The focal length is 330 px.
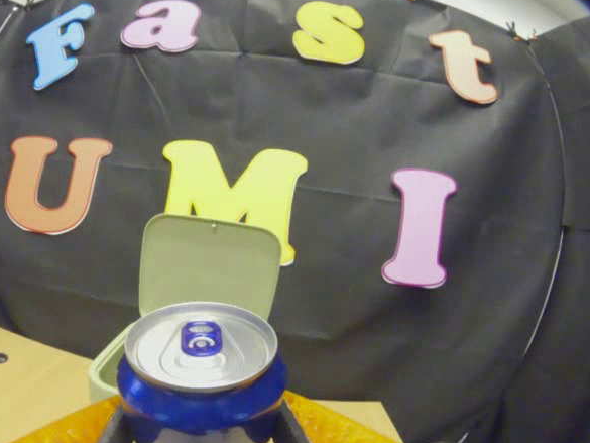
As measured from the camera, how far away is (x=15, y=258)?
611mm

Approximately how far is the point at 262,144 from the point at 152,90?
0.335 metres

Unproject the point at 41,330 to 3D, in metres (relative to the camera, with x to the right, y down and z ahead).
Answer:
(-0.687, 0.339, 0.640)

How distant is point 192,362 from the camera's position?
0.095m

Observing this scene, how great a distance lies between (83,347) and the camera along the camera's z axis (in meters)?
0.662

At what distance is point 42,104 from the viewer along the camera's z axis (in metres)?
0.654

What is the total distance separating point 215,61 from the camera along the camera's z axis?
728 mm

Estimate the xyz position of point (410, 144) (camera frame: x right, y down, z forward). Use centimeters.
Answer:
(29.3, -21.2, 73.6)

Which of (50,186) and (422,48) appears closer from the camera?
(50,186)

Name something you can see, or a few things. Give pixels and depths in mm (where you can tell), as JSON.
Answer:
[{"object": "pop can", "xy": [202, 405], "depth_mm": 83}, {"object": "garbage bin", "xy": [109, 373]}]

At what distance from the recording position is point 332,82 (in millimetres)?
748

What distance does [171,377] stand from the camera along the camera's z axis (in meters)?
0.085

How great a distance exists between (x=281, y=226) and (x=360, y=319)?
311 millimetres

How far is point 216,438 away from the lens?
3.23 inches

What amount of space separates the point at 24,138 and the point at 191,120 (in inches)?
19.20

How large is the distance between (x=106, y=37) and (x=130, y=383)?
1011 mm

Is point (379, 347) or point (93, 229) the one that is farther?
point (379, 347)
